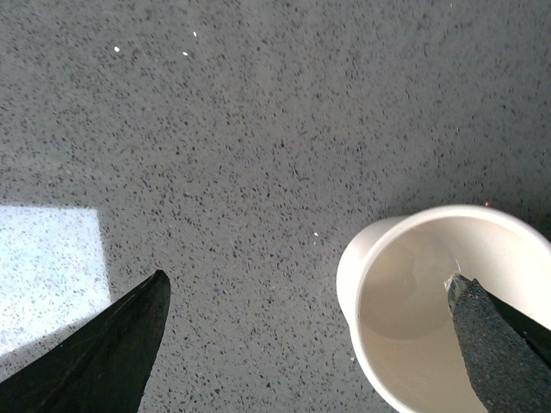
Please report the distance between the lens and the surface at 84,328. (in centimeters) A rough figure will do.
About 7 centimeters.
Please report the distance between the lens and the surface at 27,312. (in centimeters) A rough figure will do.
About 23 centimeters.
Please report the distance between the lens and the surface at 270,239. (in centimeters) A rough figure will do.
About 23 centimeters.
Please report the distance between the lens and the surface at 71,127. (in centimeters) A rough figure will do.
About 24 centimeters.
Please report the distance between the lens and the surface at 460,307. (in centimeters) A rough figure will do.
About 10 centimeters.
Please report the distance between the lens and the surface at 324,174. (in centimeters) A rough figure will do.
About 23 centimeters.
